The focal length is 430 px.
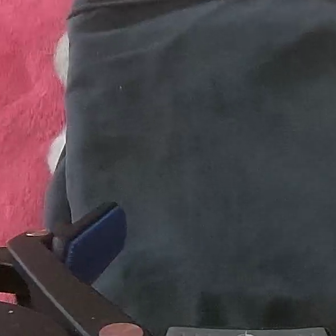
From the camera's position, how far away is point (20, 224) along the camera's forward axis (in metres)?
0.223

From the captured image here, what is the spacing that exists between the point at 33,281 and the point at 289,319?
128mm

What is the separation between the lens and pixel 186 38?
252 millimetres

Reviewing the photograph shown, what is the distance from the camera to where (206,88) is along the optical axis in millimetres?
239

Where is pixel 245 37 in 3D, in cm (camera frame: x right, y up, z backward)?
(4.7, 8.1, -25.3)

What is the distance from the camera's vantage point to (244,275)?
0.617 ft

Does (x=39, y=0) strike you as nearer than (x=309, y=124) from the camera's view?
No

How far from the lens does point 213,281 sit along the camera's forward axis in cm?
18.6

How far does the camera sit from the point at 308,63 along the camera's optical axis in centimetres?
24.9

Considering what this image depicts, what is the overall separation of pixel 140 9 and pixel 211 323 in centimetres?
19.5

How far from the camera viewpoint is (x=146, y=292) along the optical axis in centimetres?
18.2

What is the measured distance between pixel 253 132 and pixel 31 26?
0.658 feet

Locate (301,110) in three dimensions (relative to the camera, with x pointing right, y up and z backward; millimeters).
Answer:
(76, 33, -236)

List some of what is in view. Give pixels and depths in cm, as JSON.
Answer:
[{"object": "dark grey folded garment", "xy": [246, 106], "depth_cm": 23.6}]

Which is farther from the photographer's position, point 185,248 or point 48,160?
point 48,160

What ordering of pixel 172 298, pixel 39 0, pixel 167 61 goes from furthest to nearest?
pixel 39 0 > pixel 167 61 > pixel 172 298

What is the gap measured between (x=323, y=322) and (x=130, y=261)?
0.299ft

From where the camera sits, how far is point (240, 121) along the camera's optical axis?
23.2 cm
